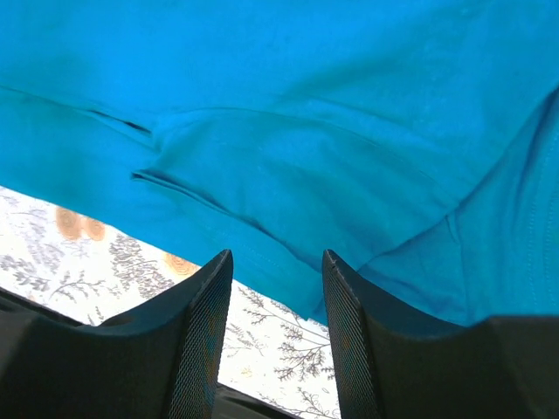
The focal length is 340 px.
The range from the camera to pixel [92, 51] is 0.28 metres.
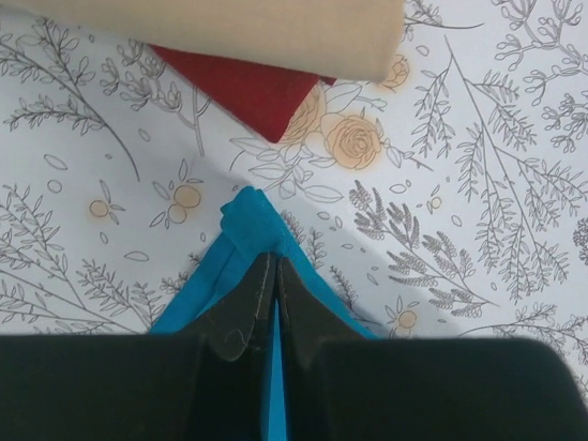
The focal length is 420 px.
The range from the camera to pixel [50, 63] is 0.18 metres.
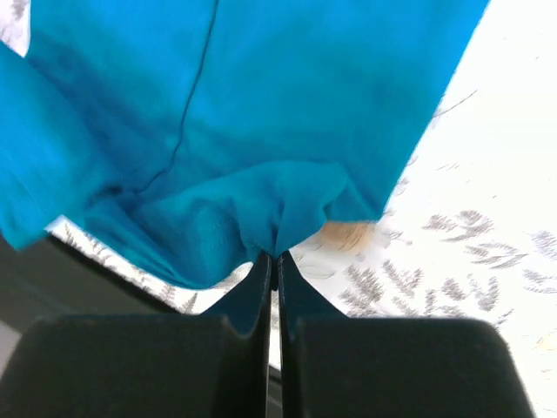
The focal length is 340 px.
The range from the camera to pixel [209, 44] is 0.17 metres.
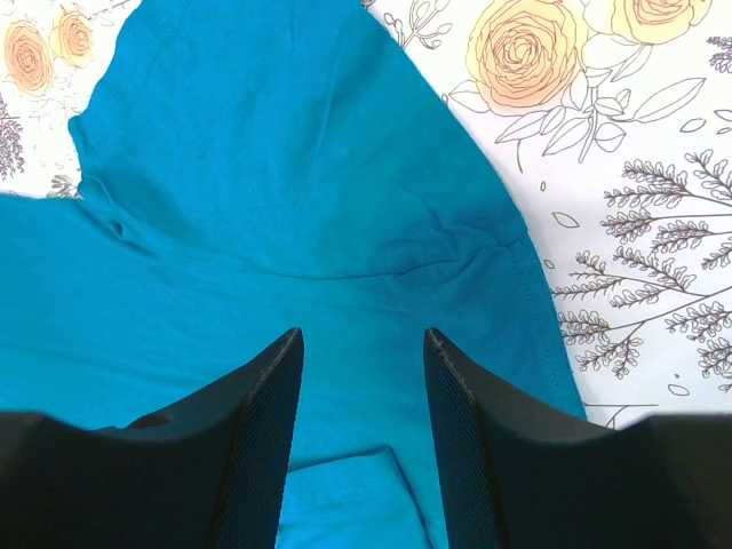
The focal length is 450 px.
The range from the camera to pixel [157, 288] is 0.26 metres.
